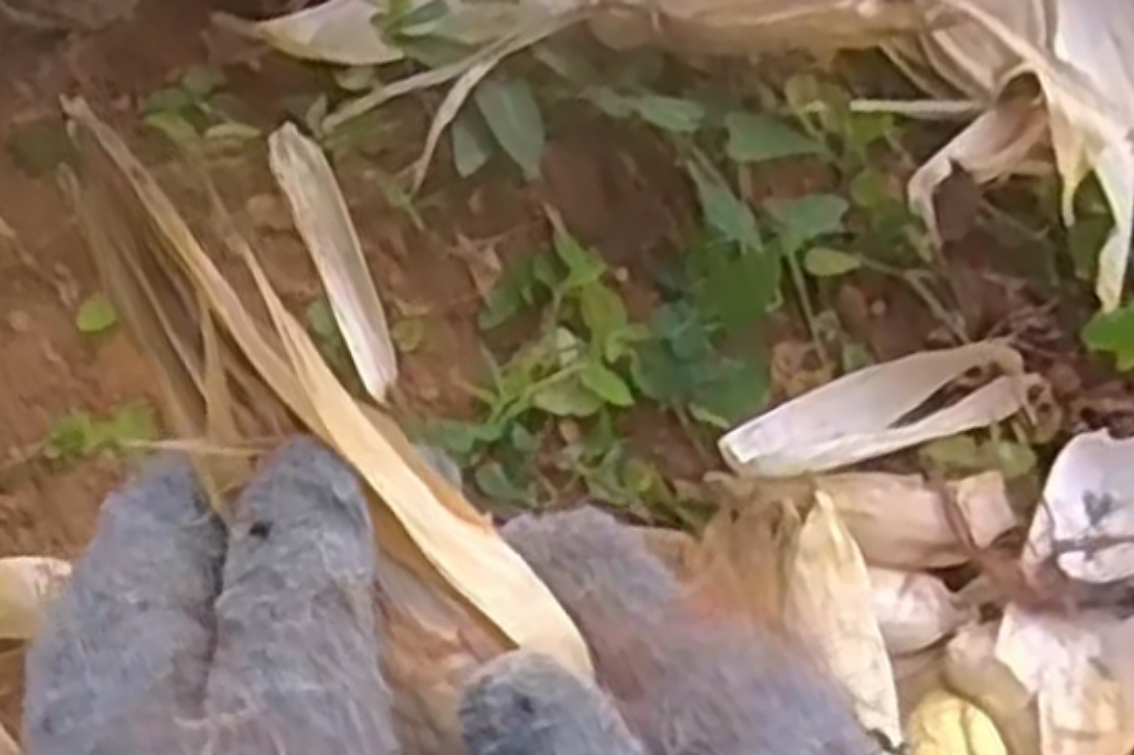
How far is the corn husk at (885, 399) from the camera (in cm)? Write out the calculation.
Edge pixels: (721, 455), (1022, 368)
Actual span: about 17.6 cm
Span in the image = sqrt((1022 - 721)^2 + (455 - 368)^2) = 313 px
Focal length: about 1430 px
Distance = focal length * actual span / span in the image = 1430 * 17.6 / 313 = 80.4 cm
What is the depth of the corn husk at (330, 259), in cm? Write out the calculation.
Edge pixels: (283, 124), (392, 388)
Actual span: about 17.0 cm
Span in the image = sqrt((392 - 283)^2 + (388 - 124)^2) = 286 px
Distance = focal length * actual span / span in the image = 1430 * 17.0 / 286 = 85.0 cm
